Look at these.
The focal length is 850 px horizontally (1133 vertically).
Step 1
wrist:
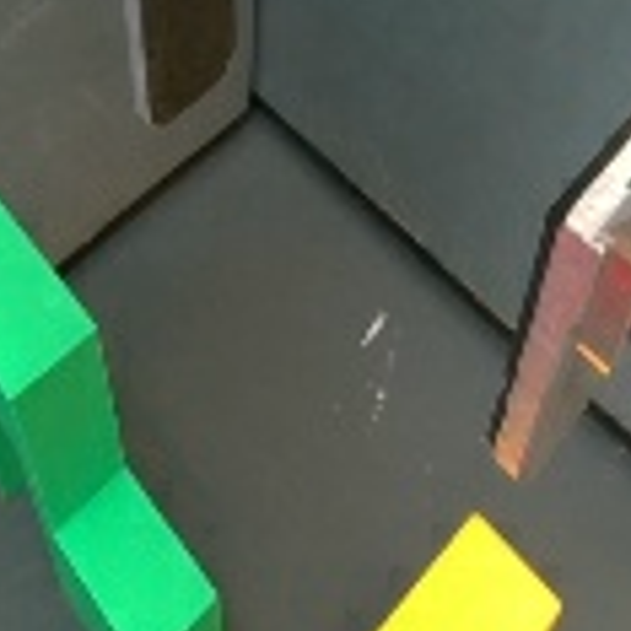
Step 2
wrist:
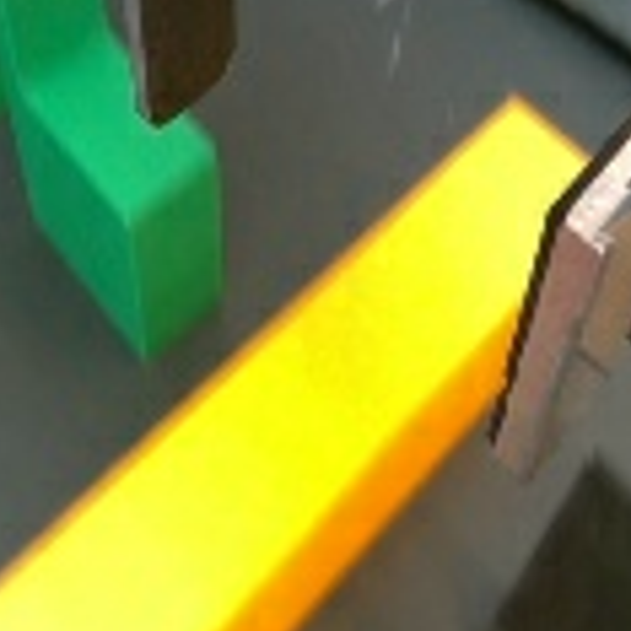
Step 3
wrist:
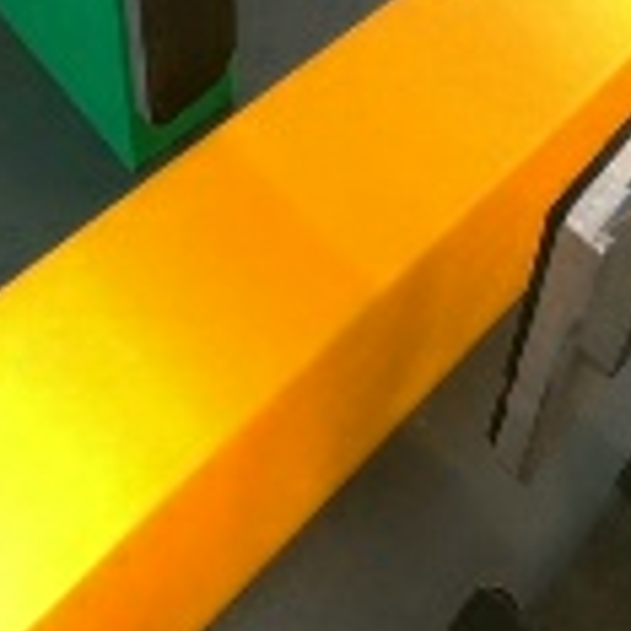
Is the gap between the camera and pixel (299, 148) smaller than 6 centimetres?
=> No
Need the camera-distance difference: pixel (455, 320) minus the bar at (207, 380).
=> Pixel (455, 320) is farther by 3.8 centimetres.
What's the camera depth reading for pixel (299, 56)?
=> Somewhere near 21.1 centimetres.
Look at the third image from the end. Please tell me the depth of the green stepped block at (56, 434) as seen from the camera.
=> Estimated at 25.0 centimetres.
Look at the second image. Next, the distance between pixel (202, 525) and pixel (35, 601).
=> ~3.7 centimetres
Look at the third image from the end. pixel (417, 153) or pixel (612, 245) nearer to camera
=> Pretty sure it's pixel (612, 245).
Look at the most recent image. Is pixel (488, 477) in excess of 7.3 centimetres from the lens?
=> Yes
